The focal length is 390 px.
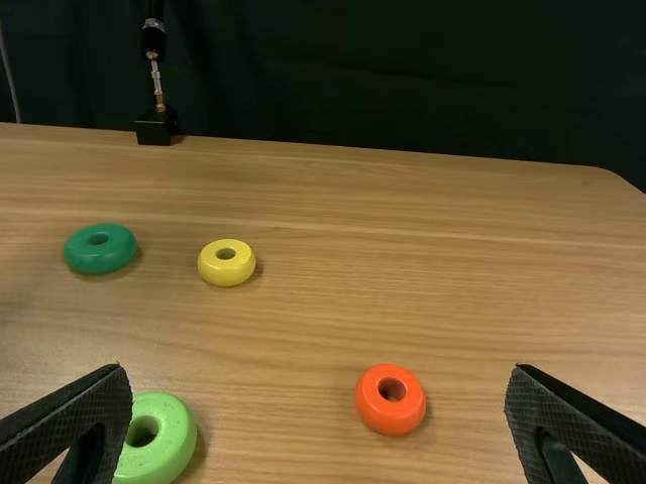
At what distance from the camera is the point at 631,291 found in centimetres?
36.3

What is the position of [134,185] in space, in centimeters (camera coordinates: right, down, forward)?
(-21.5, -7.0, 46.2)

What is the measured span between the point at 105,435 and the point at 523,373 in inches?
3.69

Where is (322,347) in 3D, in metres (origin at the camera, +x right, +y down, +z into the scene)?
(0.004, 0.076, 0.286)

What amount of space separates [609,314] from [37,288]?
481 millimetres

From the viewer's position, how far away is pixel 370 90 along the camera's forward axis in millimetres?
646

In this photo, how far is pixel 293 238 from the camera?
1.300 feet

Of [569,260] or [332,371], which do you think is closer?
[332,371]

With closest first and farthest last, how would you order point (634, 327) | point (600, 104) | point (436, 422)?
point (436, 422) < point (634, 327) < point (600, 104)

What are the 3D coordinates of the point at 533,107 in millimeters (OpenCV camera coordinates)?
(353, -223, 632)

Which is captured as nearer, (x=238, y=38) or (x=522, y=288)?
(x=522, y=288)

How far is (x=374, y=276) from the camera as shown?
356 mm

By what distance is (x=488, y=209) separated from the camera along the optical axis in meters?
0.47

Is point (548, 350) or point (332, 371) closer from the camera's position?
point (332, 371)

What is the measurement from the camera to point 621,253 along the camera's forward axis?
41.5 centimetres

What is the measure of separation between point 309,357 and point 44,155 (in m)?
0.47

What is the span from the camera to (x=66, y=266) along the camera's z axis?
33.8cm

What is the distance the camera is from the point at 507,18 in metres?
0.57

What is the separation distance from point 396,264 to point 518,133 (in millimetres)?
440

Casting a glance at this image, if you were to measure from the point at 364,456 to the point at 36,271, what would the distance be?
30.4 centimetres

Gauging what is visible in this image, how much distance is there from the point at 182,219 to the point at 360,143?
39.0 cm

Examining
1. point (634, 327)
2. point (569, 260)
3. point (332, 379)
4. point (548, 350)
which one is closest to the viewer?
point (332, 379)

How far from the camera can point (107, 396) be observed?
8.6cm
